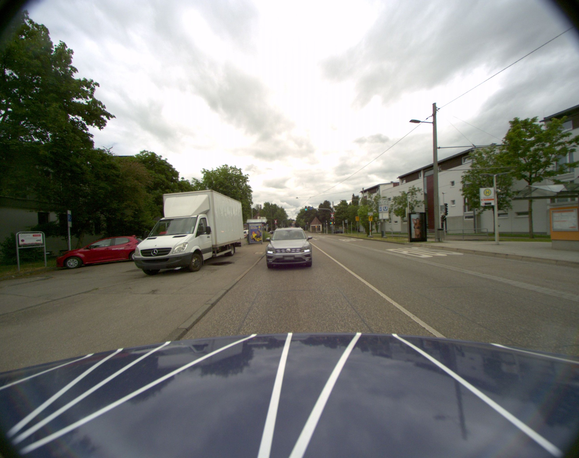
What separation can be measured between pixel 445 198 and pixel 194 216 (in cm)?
3490

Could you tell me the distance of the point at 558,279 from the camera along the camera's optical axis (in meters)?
5.73

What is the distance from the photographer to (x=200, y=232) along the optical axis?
8.40 m

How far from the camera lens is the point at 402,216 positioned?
3497 centimetres

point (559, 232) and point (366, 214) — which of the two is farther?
point (366, 214)

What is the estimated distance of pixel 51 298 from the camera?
18.1ft

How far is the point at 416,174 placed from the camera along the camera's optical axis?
3545 centimetres

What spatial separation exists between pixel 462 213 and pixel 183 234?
34.1m

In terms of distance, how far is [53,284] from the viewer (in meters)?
7.11

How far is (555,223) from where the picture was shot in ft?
28.2

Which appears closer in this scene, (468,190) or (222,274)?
(222,274)

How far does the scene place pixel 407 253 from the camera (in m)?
12.1

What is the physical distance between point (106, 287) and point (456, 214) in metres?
36.9

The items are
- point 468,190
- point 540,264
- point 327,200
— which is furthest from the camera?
point 327,200

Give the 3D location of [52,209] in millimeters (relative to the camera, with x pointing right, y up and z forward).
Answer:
(-16092, 1448, 13752)

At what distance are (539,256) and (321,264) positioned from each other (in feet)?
28.5

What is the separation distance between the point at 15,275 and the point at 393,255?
750 inches

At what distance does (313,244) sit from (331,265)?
11.2 m

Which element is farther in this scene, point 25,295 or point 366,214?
point 366,214

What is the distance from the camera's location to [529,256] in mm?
8221

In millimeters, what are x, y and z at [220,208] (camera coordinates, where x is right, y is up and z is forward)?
(-3467, 1101, 10042)

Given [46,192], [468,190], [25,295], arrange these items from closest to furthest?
[25,295] → [46,192] → [468,190]

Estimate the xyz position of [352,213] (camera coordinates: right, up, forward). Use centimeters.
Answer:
(1757, 497, 5752)
